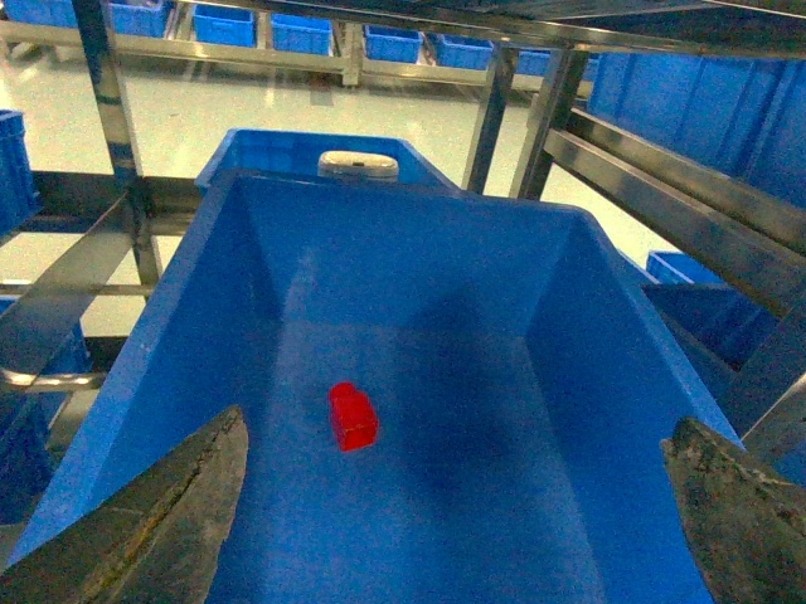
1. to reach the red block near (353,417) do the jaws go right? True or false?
False.
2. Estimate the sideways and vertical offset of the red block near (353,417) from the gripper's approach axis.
Left: 6.5 centimeters / down: 23.5 centimeters.
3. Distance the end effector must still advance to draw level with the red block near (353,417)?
About 26.3 centimeters.
